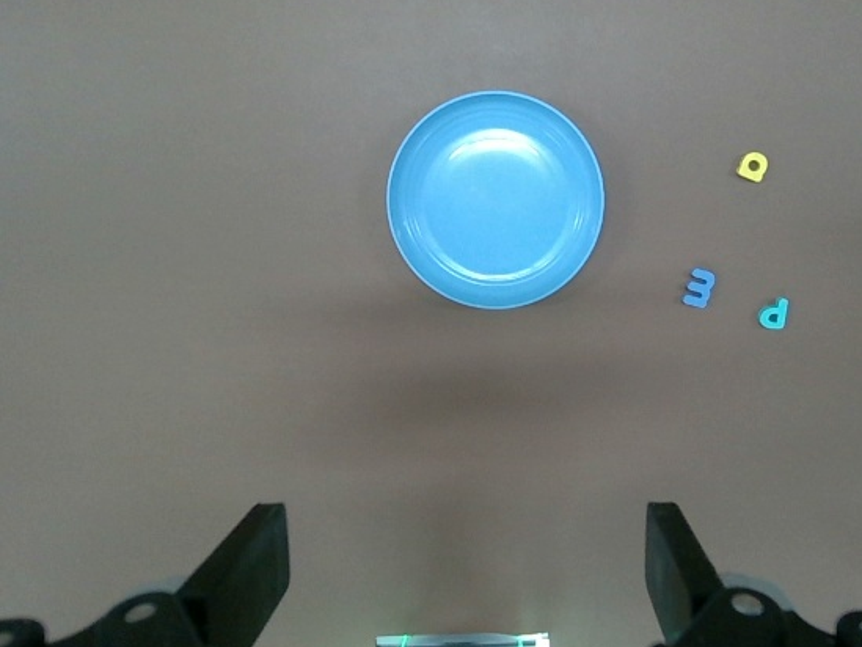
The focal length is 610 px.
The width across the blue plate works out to 20 centimeters.
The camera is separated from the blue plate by 57 centimeters.
